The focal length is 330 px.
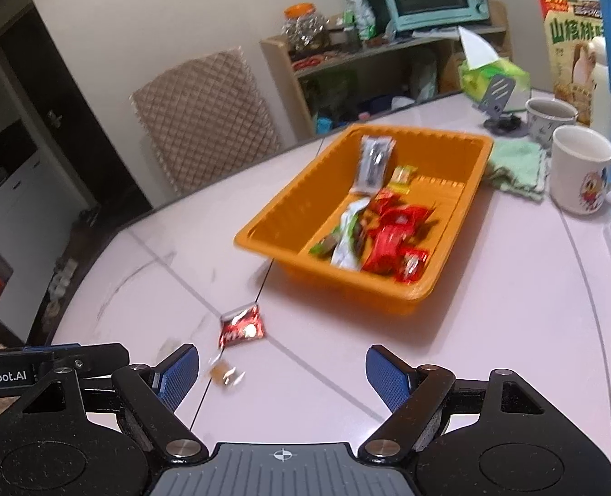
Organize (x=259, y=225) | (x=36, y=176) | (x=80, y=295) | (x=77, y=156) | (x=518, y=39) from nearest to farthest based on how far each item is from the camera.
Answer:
(x=259, y=225), (x=80, y=295), (x=518, y=39), (x=36, y=176), (x=77, y=156)

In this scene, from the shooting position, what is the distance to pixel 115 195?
2.87 meters

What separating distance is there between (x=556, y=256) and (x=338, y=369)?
0.858 ft

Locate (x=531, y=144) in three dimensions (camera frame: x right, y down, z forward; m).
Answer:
(0.330, -0.154, 0.400)

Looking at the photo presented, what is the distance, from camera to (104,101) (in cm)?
113.1

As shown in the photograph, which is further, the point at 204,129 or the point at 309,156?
the point at 204,129

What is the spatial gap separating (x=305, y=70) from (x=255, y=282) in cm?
78.0

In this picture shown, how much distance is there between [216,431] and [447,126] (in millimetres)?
583

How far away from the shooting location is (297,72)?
92.7cm

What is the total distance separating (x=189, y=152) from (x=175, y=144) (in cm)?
6.1

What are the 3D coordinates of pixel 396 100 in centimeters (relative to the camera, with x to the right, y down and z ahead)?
(34.6, -55.3, 116.1)

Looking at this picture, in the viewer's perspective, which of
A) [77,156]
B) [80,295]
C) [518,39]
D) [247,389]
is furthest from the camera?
[77,156]

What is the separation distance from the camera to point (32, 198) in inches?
80.12

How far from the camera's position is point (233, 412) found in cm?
28.3

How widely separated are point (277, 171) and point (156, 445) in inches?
22.19

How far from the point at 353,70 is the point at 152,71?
32.64 inches

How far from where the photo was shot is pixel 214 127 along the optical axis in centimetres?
112.0

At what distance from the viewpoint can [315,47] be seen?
1.06 m

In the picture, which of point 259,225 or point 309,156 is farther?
point 309,156

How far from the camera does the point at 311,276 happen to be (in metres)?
0.35

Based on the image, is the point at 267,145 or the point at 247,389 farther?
the point at 267,145

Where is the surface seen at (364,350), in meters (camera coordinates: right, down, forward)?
(0.055, 0.092, 0.295)

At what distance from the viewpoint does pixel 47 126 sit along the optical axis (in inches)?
90.66
